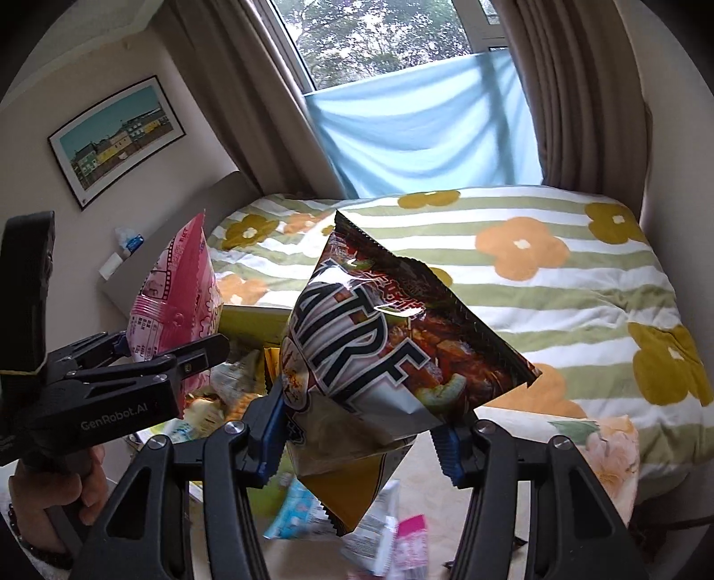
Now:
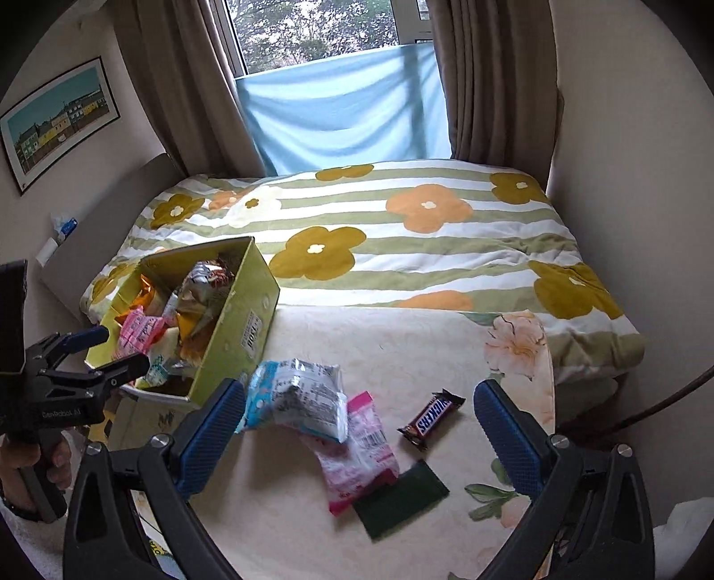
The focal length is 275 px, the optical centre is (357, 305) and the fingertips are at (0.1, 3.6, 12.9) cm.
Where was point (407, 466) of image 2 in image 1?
out of view
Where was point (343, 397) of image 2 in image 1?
[393, 522]
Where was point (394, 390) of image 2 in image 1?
[452, 516]
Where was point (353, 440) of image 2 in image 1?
[392, 571]
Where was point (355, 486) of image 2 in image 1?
out of view
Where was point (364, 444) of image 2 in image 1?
[402, 577]
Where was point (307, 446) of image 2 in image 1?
[342, 560]
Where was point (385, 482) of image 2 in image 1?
out of view
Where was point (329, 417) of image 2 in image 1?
[368, 551]
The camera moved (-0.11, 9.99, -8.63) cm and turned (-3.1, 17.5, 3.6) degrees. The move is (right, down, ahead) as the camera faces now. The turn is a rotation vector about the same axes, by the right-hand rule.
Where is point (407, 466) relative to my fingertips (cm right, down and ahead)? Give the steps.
Match in image 1: out of view, so can't triangulate
Depth by eye ≈ 26.8 cm
Right of the camera ≈ 5.7 cm
Down from the camera ≈ 18.2 cm
From the fingertips = (right, down, depth) − fingertips = (5.7, 18.2, 26.8) − (0.1, 3.6, 12.9) = (5.6, 14.6, 13.9) cm
Between the fingers? no
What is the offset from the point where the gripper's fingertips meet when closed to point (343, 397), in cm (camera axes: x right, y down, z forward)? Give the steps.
Match in image 1: (393, 522)
Lens distortion: too large to triangulate
Depth by eye ≈ 30.8 cm
Right of the camera ≈ -1.6 cm
Down from the camera ≈ 10.8 cm
From the fingertips = (right, down, depth) − fingertips = (-1.6, 10.8, 30.8) − (0.1, 3.6, 12.9) = (-1.7, 7.2, 17.9) cm
Between the fingers? no
